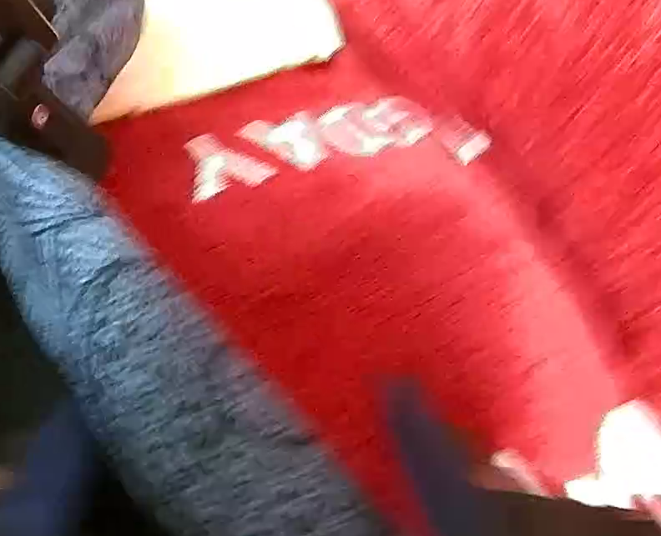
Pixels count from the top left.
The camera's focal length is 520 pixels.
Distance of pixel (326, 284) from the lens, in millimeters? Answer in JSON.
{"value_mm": 212}
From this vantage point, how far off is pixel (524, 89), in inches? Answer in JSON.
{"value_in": 9.4}
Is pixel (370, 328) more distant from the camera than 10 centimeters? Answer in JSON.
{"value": true}
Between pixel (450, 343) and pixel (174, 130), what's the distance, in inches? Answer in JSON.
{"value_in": 6.2}
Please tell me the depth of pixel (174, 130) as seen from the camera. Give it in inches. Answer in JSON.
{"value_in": 8.9}
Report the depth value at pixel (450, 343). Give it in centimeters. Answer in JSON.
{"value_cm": 22.2}
